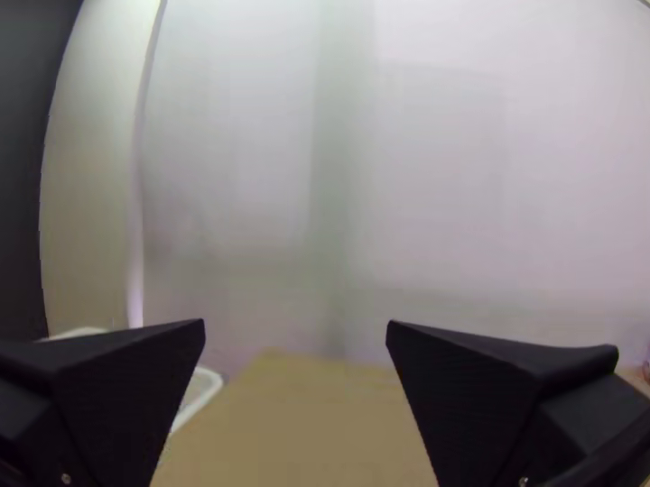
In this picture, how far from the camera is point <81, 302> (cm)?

about 78.3 centimetres

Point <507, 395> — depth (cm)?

about 5.1 centimetres

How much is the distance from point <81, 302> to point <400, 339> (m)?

about 1.080 metres

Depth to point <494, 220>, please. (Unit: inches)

about 23.6 inches

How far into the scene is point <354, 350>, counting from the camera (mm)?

about 678 millimetres

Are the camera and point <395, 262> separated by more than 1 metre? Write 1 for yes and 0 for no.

0

